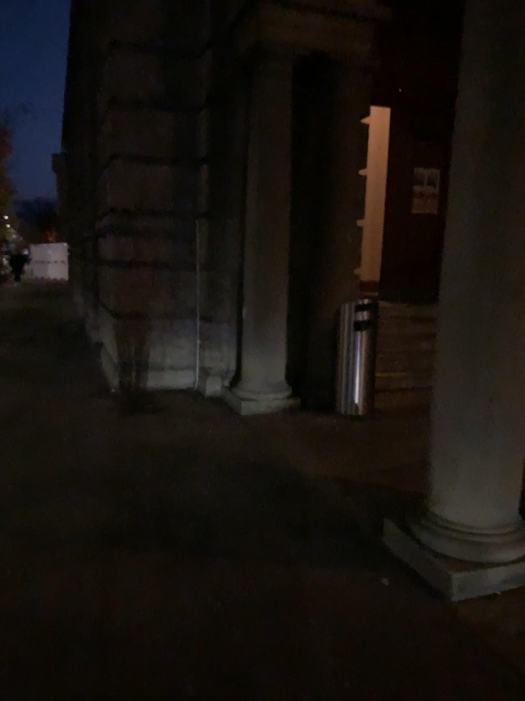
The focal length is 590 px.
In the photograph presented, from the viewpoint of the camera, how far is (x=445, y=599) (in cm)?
244

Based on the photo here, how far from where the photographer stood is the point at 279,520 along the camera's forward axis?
3.15 m

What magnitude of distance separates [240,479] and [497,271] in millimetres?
2074

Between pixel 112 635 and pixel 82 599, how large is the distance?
11.1 inches

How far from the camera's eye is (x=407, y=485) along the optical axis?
145 inches

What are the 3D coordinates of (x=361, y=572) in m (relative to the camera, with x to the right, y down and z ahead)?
(0.45, 1.04, 2.65)

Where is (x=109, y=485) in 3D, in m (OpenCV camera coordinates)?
(-0.93, 0.87, 3.58)

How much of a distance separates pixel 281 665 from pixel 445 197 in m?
1.98

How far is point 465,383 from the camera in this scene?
2.55 meters

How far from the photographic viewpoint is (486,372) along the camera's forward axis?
2.48m

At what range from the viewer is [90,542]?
288 cm

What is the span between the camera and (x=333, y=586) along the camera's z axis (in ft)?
8.32

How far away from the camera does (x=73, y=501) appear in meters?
3.34

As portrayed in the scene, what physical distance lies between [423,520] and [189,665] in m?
1.26

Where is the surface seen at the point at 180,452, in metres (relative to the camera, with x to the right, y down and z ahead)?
(-0.58, 0.78, 4.22)

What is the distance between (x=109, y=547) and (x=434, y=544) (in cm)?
153

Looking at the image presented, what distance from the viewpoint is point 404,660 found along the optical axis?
2.08 metres
